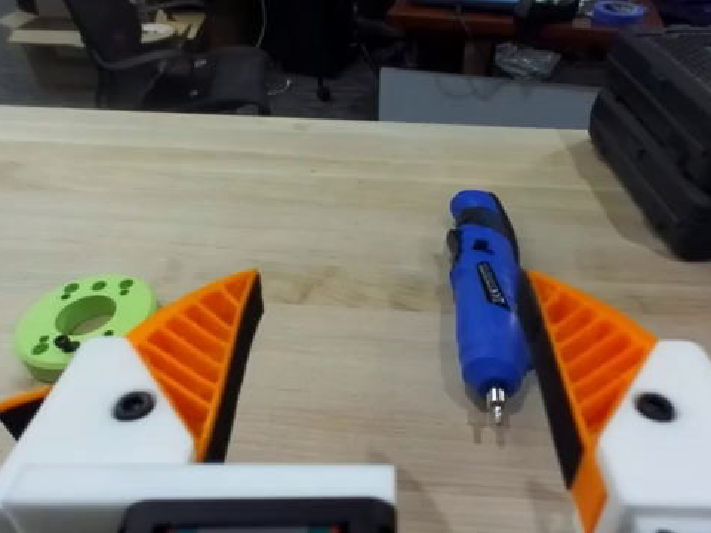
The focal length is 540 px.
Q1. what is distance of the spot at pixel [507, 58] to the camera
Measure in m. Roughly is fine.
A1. Around 1.43 meters.

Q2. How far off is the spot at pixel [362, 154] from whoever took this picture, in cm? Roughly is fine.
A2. Around 59 centimeters.

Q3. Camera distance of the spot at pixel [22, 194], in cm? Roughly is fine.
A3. Around 54 centimeters.

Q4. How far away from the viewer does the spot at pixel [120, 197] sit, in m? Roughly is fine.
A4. Around 0.53 meters.

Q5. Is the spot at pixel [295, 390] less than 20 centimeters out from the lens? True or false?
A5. False.

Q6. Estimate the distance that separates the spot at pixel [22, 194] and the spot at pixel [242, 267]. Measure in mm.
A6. Around 252 millimeters.

